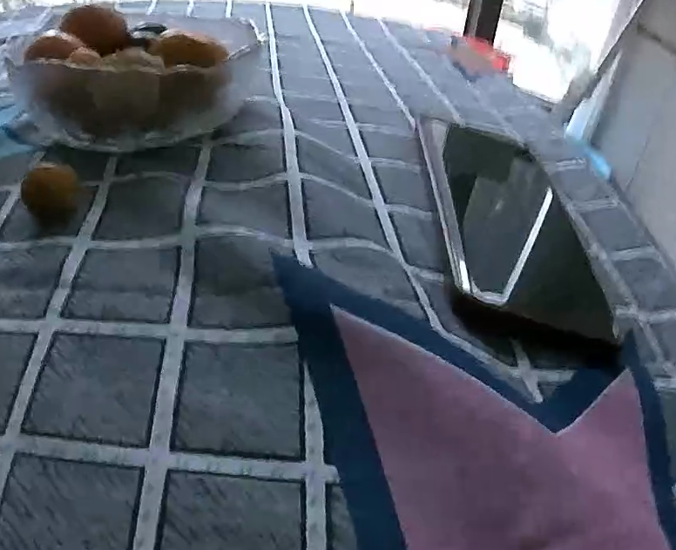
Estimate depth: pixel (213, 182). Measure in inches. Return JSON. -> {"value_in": 8.4}
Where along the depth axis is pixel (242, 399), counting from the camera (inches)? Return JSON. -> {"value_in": 5.4}
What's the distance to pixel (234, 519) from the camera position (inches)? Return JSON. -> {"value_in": 4.3}
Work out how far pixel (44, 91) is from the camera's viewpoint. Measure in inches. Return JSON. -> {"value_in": 7.8}
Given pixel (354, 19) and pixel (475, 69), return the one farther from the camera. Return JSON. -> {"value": "pixel (354, 19)"}
